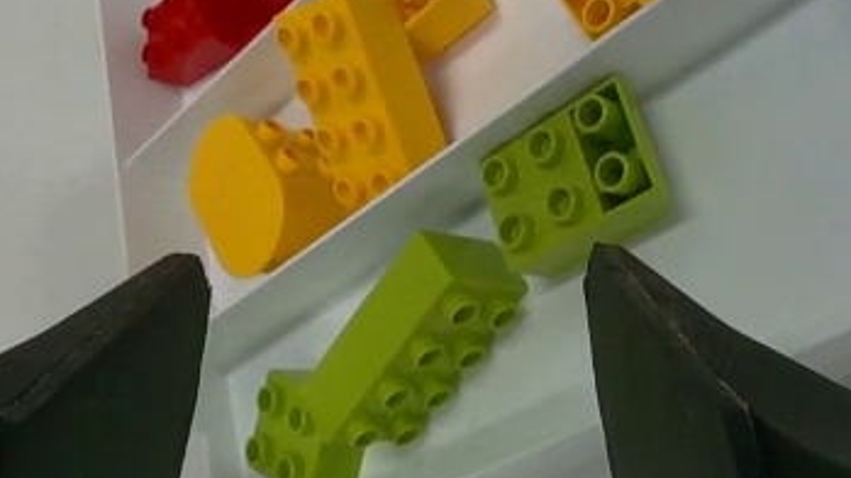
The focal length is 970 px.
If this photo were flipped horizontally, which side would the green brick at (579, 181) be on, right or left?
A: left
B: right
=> A
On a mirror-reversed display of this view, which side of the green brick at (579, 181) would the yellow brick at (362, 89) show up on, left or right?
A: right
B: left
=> A
